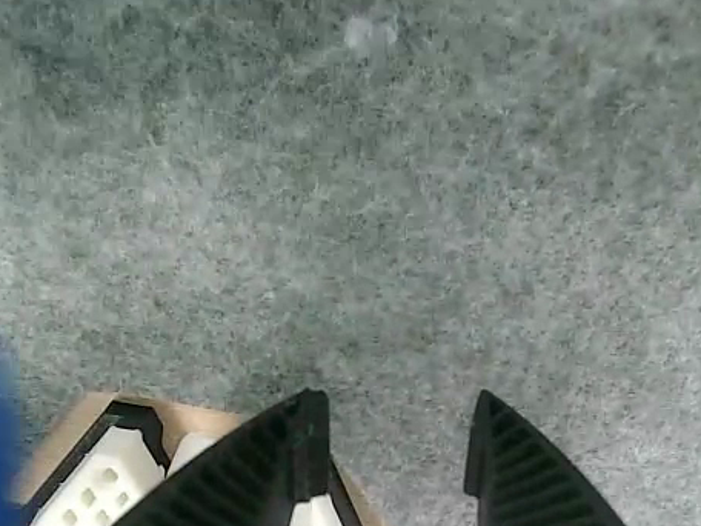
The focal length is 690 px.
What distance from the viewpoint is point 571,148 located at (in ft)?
0.604

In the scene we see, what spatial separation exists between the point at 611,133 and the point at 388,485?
0.130m

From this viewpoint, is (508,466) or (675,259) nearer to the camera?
(508,466)

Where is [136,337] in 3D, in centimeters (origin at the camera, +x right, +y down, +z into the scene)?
(-6.4, 2.3, 21.1)

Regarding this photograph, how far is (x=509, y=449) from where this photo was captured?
0.365ft

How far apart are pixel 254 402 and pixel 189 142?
0.082 meters

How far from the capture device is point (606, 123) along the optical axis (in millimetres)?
181

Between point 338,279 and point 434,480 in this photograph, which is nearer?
point 338,279

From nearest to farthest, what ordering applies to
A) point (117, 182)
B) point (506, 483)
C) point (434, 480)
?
point (506, 483), point (117, 182), point (434, 480)

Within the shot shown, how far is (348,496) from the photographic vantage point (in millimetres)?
228

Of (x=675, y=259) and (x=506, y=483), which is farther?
(x=675, y=259)

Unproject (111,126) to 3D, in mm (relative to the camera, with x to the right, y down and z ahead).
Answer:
(-63, -36, 188)

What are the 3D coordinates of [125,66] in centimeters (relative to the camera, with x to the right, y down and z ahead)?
(-5.7, -4.9, 18.2)

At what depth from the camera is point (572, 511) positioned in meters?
0.095

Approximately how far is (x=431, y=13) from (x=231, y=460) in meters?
0.119

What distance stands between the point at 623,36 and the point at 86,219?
0.491ft

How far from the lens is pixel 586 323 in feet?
0.665

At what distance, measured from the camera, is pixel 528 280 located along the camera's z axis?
0.651 ft

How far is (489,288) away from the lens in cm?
20.0

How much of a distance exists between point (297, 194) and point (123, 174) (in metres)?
0.047

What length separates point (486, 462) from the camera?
4.35 inches

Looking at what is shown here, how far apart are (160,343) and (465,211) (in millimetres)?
99

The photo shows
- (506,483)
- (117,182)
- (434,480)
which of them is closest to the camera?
(506,483)
